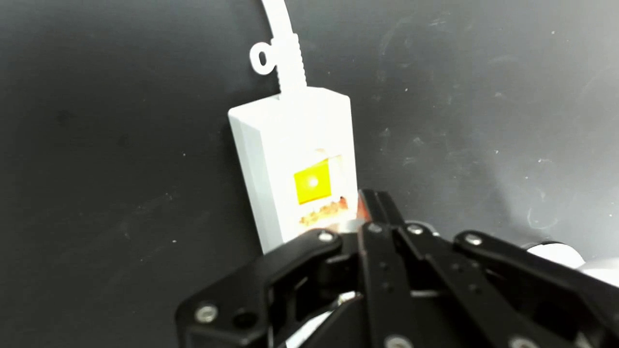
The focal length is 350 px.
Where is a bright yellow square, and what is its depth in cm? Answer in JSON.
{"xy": [312, 180], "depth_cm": 17.2}
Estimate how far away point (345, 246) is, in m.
0.125
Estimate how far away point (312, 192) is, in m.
0.174
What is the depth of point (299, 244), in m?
0.115
